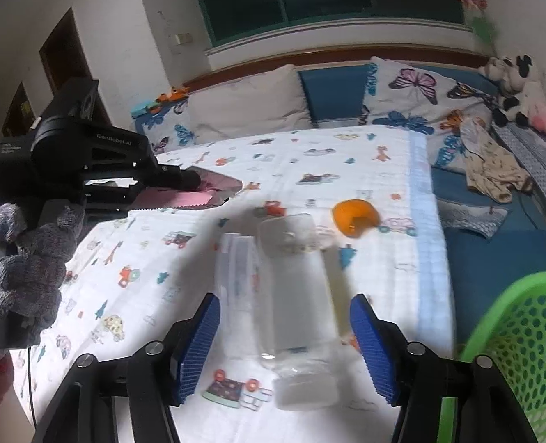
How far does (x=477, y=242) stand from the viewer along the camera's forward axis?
50.9 centimetres

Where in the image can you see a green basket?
(537, 371)

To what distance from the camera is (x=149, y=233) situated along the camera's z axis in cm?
36.3

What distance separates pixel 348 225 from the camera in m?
0.242

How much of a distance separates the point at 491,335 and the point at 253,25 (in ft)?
7.423

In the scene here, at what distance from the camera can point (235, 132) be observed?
1146mm

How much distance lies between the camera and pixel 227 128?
45.40 inches

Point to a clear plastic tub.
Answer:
(237, 272)

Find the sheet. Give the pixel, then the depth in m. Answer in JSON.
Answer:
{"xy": [323, 161], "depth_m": 0.388}

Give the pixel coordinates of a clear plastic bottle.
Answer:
(294, 297)

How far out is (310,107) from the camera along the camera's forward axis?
112.7 centimetres

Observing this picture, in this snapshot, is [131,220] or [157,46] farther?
[157,46]

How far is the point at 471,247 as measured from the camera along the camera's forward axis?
50.6 cm

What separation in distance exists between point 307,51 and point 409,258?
154.1cm

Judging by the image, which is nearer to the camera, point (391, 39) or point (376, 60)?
point (376, 60)

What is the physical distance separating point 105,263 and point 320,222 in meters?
0.333

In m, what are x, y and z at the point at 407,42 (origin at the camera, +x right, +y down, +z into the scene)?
(0.899, -1.251, 1.227)

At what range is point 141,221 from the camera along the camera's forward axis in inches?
15.69

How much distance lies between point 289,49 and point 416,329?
1947 mm

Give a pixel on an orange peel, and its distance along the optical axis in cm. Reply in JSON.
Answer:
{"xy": [354, 217], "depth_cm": 23.9}

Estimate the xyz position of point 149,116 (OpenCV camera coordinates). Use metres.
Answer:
(-0.820, -0.700, 1.428)

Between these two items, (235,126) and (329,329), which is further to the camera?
(235,126)
